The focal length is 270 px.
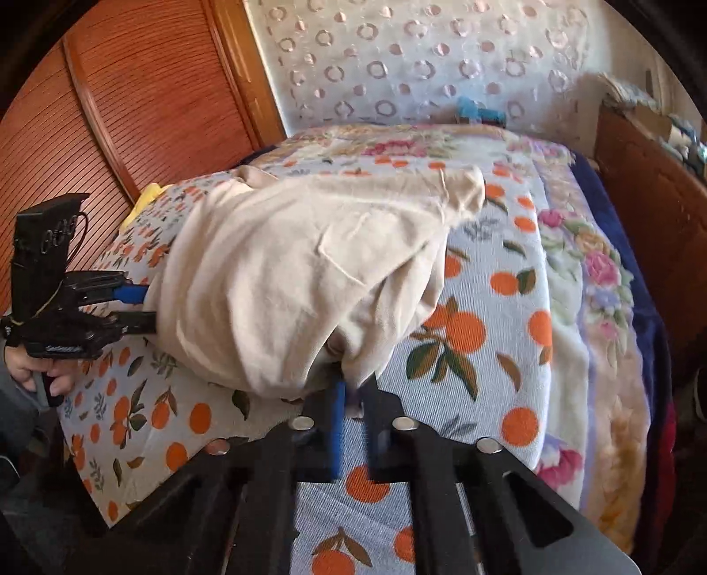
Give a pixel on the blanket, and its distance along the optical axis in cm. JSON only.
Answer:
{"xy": [588, 266], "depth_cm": 45.3}

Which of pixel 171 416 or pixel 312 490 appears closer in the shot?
pixel 312 490

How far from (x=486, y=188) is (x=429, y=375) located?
0.204 metres

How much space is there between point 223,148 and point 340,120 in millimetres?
1158

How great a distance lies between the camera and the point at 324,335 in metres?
0.117

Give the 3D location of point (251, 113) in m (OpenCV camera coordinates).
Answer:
(-0.503, -0.944, 1.080)

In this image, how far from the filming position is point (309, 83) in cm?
158.9

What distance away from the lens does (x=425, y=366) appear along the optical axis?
0.147 m

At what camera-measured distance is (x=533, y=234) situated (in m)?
0.191

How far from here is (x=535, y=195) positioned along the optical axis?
65.3 cm

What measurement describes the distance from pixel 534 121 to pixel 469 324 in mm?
1936

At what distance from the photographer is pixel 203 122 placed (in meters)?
0.866

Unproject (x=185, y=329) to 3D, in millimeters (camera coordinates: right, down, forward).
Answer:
(-97, 15, 141)

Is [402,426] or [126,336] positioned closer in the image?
[402,426]

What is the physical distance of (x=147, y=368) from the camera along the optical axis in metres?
0.180

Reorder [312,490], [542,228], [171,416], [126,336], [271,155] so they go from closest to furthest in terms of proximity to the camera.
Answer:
[312,490] → [171,416] → [126,336] → [542,228] → [271,155]

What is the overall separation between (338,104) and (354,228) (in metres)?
2.121

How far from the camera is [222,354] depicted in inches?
5.36
